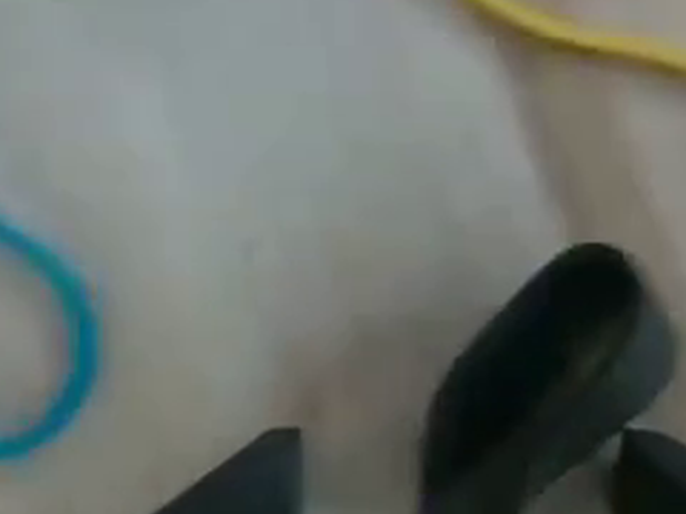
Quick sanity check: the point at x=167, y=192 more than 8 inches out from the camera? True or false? False
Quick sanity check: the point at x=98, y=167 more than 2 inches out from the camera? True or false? True
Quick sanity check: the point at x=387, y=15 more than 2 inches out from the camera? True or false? True
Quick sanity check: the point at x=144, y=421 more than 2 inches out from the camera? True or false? True
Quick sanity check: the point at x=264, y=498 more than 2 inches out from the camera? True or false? True
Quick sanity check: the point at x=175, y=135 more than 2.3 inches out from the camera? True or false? True
